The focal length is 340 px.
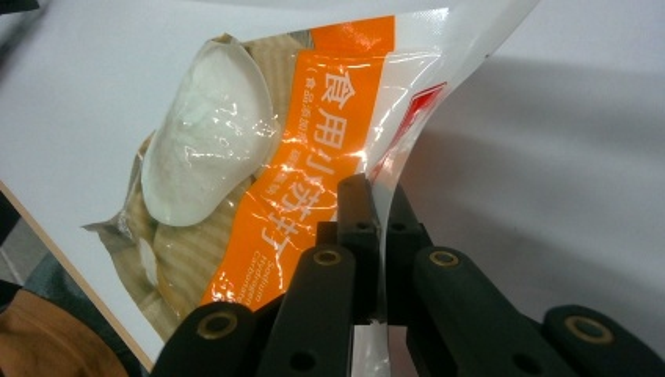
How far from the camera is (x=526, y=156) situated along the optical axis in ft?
0.402

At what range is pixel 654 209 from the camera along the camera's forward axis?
103 mm

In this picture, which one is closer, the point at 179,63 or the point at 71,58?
the point at 179,63

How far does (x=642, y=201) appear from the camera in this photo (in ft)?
0.345

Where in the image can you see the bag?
(259, 165)

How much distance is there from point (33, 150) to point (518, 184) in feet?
1.207

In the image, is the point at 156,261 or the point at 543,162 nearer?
the point at 543,162

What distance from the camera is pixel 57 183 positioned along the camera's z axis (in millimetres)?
259

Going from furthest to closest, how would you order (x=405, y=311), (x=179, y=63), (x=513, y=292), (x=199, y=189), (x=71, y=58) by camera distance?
(x=71, y=58)
(x=179, y=63)
(x=199, y=189)
(x=513, y=292)
(x=405, y=311)

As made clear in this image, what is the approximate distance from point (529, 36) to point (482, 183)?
6.3 centimetres

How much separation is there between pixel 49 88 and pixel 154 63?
151 mm

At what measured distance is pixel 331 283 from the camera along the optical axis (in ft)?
0.216

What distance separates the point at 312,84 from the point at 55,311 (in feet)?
1.108

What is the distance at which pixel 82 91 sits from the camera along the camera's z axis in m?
0.287

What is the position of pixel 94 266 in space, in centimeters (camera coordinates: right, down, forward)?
(-14.7, 4.8, 21.1)

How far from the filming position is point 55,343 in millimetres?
291

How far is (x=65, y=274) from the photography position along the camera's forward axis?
34.6 cm

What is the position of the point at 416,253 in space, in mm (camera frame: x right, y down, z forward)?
(19, 14, 75)
